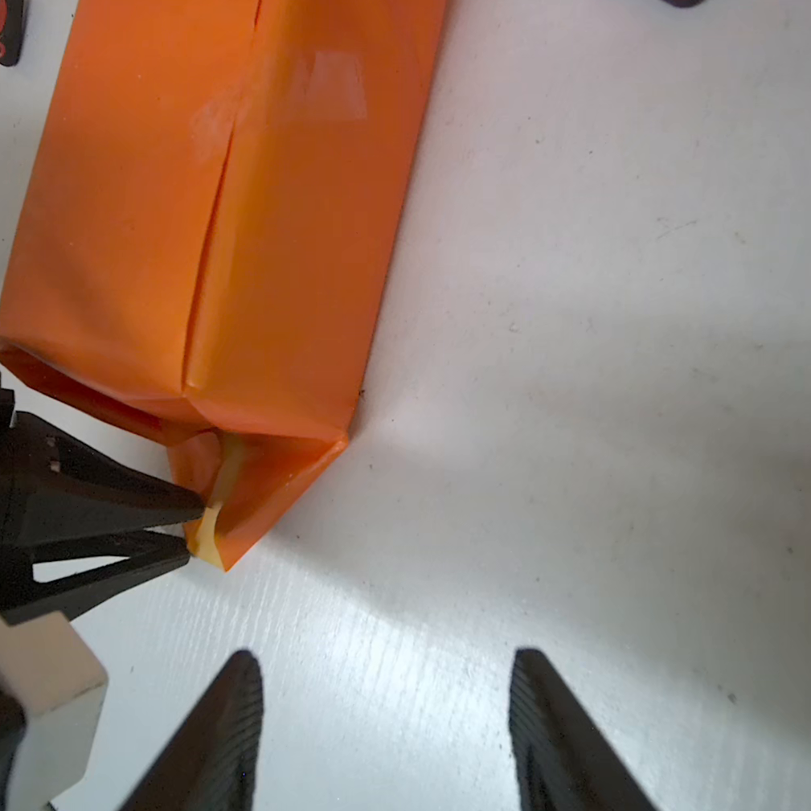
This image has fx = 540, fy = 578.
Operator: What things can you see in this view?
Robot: Folded wrapped package, tape, black gripper jaws, pale tabletop
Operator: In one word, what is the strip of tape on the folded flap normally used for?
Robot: Sticking
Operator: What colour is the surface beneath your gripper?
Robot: The surface is white to light grey.
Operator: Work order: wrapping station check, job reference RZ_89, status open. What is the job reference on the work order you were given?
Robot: The job reference is RZ_89.
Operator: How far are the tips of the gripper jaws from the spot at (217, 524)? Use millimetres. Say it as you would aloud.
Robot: one hundred forty-seven millimetres
